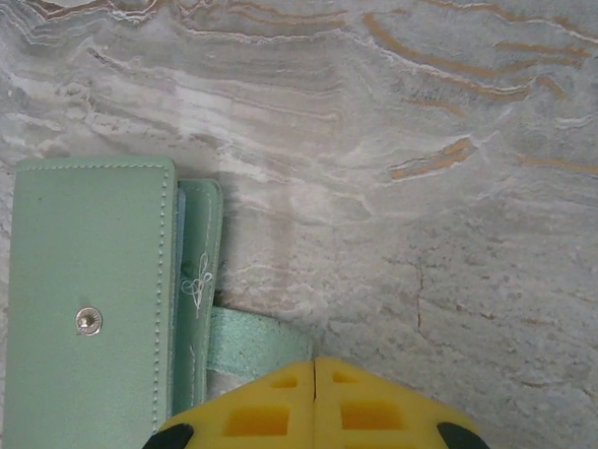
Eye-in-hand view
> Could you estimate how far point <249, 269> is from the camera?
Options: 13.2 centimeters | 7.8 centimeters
13.2 centimeters
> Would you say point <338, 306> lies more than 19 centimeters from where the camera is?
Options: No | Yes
No
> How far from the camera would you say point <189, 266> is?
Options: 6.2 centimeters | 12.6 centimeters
12.6 centimeters
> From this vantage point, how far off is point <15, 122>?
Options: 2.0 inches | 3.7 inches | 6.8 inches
6.8 inches
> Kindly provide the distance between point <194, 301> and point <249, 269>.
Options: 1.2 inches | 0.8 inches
0.8 inches
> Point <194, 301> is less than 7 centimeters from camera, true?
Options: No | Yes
No
